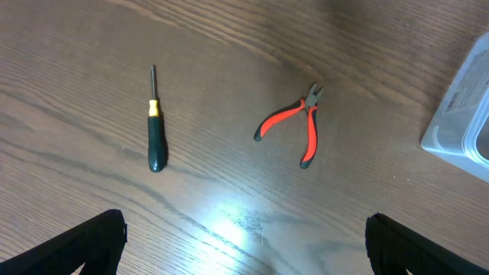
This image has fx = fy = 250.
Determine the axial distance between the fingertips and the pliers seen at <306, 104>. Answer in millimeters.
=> 243 mm.
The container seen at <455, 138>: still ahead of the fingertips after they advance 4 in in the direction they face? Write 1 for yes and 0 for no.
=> 1
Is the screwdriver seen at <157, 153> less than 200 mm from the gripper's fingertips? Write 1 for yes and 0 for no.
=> 0
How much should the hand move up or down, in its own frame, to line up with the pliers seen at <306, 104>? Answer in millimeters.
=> 32 mm down.
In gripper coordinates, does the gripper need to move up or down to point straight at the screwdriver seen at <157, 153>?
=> Down.
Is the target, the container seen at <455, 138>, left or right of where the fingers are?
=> Right.
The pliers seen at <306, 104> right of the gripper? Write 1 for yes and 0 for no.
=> 1
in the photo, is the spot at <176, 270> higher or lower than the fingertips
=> Lower.
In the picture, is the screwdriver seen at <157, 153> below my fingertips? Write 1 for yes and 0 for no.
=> 0.
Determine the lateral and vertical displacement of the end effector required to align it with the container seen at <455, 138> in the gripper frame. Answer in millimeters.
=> 211 mm right and 37 mm down.
